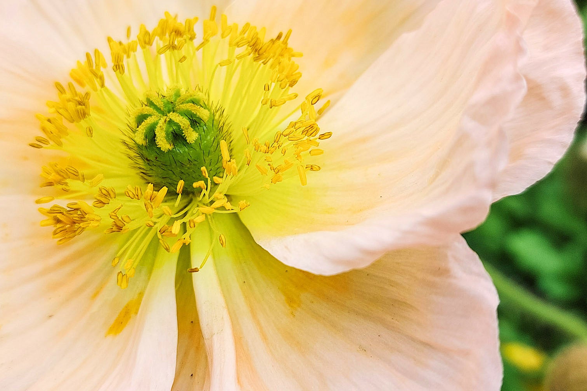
What's the minimum gripper opening that fits around the green stigma (metres)?

It measures about 0.012 m.

What's the minimum gripper opening that fits around the ring of stamens (metres)?

It measures about 0.036 m.

how far is it the ring of stamens seen at x=174, y=135 to the crinkled petal seen at x=412, y=132
Report lengths in metres.

approx 0.029 m

What distance separates the green stigma from the camera (metres)?

0.137 m.

